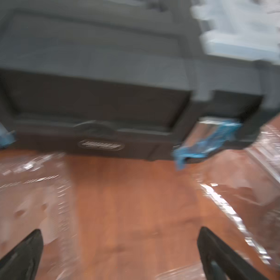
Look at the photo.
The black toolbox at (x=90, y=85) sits 0.12 m from the camera.
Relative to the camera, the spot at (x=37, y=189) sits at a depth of 0.22 m.
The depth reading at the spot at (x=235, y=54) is 0.15 m.
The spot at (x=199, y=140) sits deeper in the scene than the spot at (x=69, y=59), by 0.07 m.
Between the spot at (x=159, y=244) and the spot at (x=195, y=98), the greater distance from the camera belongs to the spot at (x=159, y=244).
